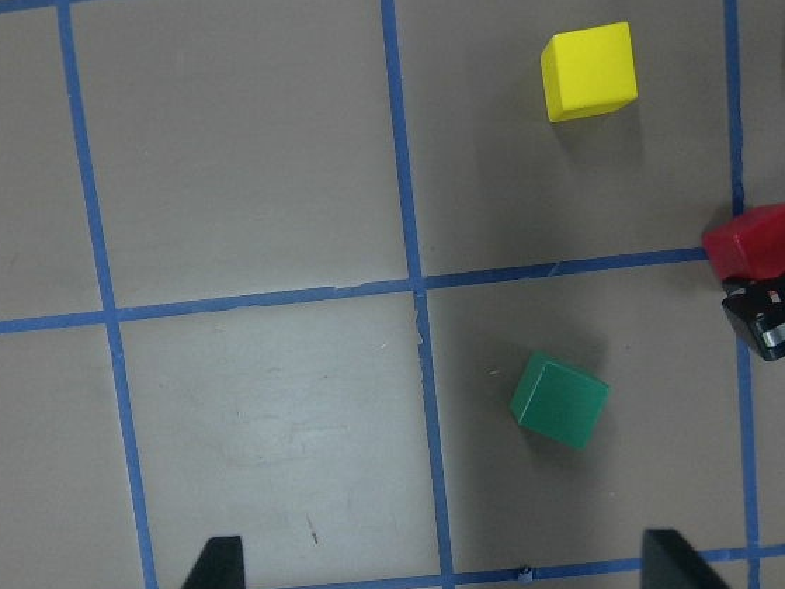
Q: the green cube located at column 559, row 401 how wide
A: roughly 0.057m
Q: What depth would a depth sensor at the camera report for the red block located at column 768, row 241?
A: 0.434m.
Q: From the camera, how far is the green cube located at column 559, row 401?
A: Around 0.451m.
